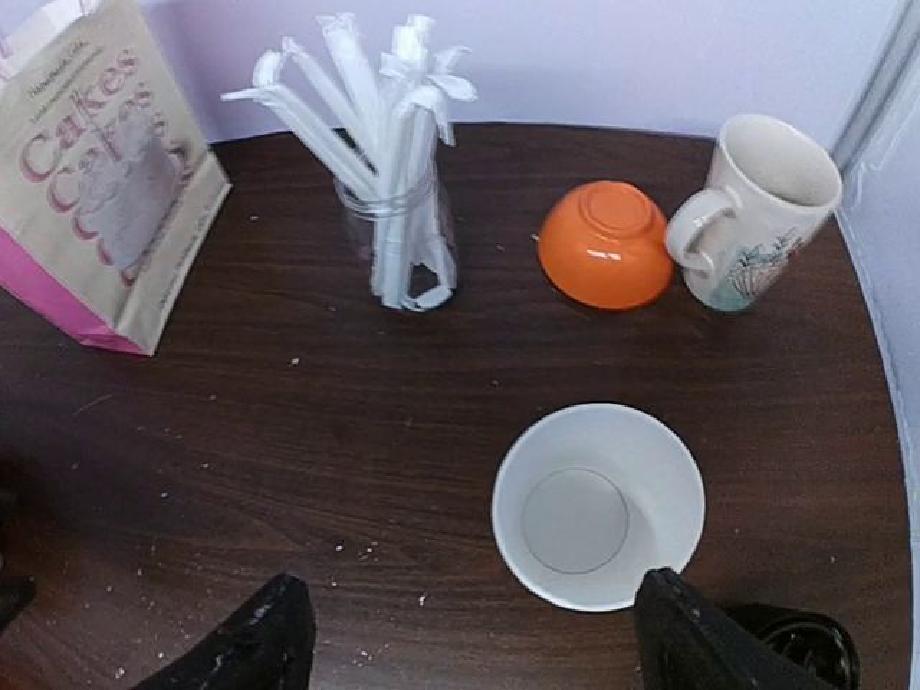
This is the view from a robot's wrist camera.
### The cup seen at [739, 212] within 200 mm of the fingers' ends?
No.

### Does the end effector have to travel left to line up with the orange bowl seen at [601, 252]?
No.

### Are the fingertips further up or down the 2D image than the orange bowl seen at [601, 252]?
Down.

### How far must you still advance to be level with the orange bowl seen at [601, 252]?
About 0.283 m.

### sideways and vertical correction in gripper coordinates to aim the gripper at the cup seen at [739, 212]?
Right 0.171 m, then up 0.056 m.

